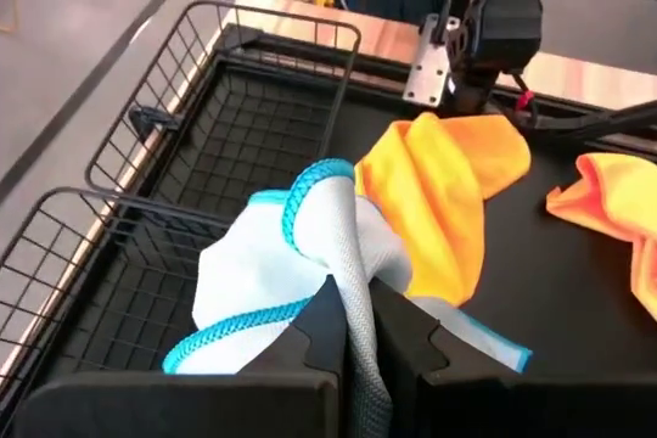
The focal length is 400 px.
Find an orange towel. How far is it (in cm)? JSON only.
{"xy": [439, 163], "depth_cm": 46.9}
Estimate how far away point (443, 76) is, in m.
0.552
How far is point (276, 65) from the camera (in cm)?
58.2
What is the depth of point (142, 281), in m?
0.457
